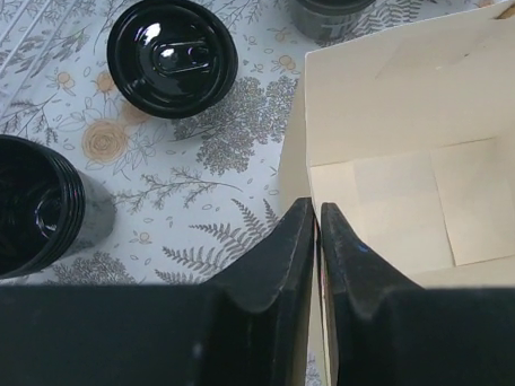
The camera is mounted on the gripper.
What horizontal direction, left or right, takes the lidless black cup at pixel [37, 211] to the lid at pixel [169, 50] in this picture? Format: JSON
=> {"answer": "right"}
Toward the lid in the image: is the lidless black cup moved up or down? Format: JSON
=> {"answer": "up"}
